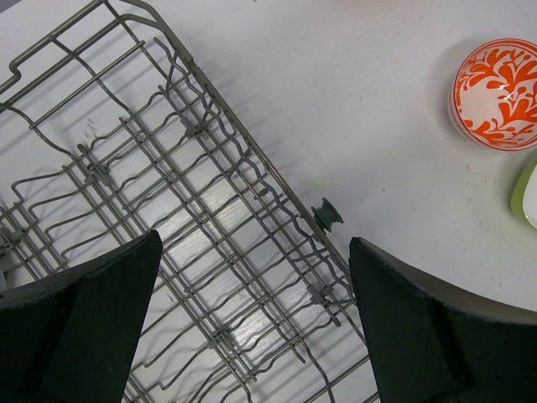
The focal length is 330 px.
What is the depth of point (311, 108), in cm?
38.3
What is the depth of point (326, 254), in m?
0.38
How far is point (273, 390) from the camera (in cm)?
37.7
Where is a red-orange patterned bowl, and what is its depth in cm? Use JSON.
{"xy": [499, 93], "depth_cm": 37.0}
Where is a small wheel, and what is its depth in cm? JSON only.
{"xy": [327, 217], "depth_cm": 28.7}
